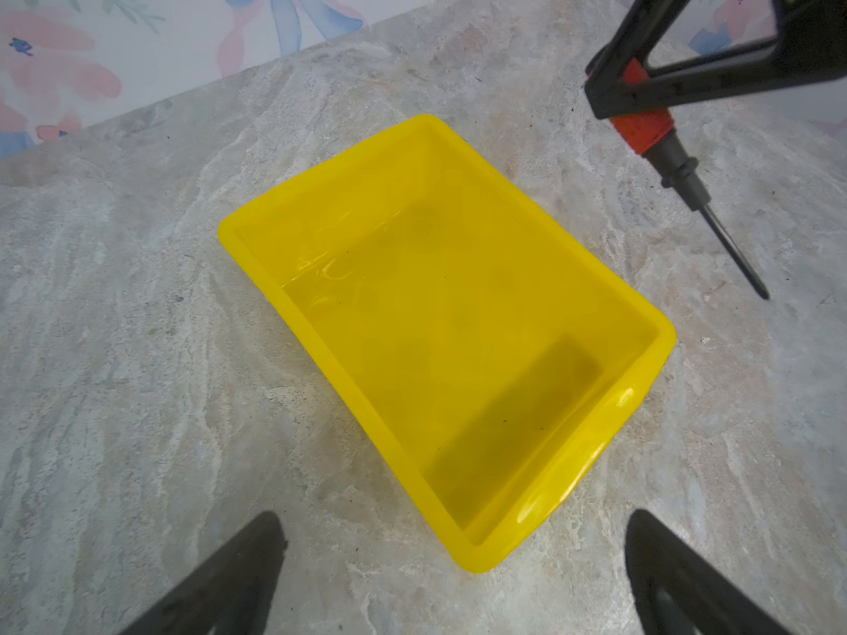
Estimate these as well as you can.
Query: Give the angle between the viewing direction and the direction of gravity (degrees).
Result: 27
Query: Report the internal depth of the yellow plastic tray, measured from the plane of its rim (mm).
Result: 71
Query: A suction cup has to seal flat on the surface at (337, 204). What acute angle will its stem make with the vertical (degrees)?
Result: 89
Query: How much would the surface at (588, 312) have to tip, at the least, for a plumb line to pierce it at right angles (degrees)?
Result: 89
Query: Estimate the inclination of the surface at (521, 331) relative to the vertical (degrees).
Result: 88
